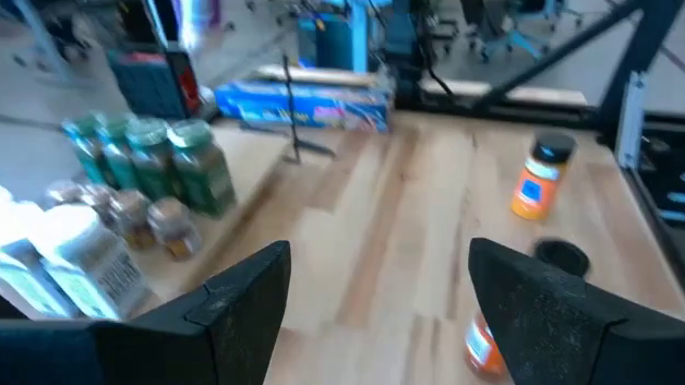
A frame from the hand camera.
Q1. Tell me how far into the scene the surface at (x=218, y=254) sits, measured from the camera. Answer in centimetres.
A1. 44.1 cm

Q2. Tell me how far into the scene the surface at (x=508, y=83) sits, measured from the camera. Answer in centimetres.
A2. 67.0 cm

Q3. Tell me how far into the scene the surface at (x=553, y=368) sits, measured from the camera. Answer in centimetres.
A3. 6.9 cm

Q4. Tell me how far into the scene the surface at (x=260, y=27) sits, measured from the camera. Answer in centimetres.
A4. 444.9 cm

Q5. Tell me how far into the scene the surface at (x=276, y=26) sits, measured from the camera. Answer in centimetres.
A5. 446.7 cm

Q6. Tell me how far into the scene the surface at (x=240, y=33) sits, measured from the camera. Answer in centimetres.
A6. 430.2 cm

